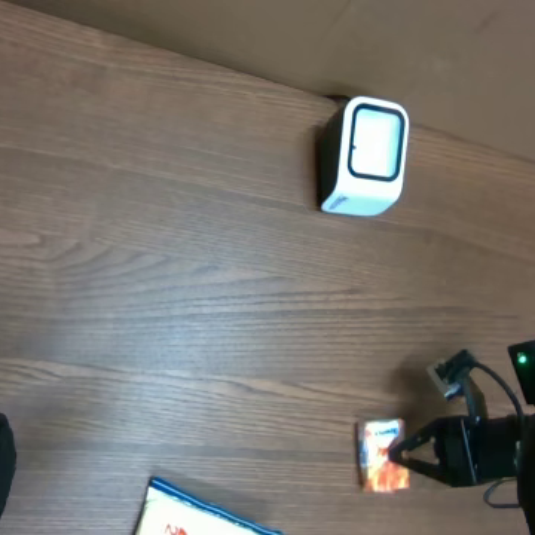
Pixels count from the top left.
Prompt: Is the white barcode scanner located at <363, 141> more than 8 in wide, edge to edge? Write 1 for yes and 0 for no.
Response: 0

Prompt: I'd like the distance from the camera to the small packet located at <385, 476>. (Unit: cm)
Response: The small packet located at <385, 476> sits about 55.2 cm away.

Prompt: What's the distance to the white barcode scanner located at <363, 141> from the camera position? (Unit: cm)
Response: About 55.4 cm from the camera.

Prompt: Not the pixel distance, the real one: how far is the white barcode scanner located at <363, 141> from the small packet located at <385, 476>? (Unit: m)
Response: Somewhere around 0.385 m.

